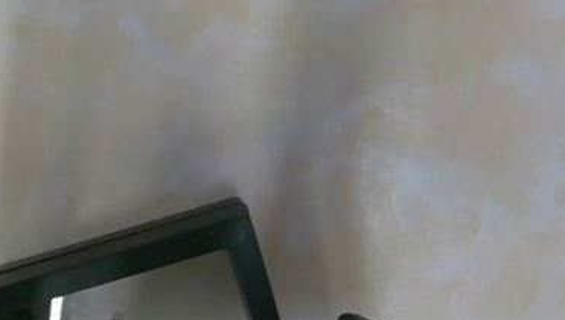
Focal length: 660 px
Input: Report the depth value at the point at (197, 153). (Unit: meters) Just the number.
Output: 0.164
Input: Judge whether the point at (153, 49) lies more than 0.07 metres away from the camera. Yes or no?
Output: Yes.
Input: What is the depth value of the point at (477, 215)? (Unit: meters) Just the number.
Output: 0.176
Input: Calculate the distance from the point at (197, 153) to the point at (153, 49). (Unit: meters) Just the number.
Output: 0.027
Input: Guess how far the point at (247, 112) is from the lens. (Unit: meters) Just the number.
Output: 0.164
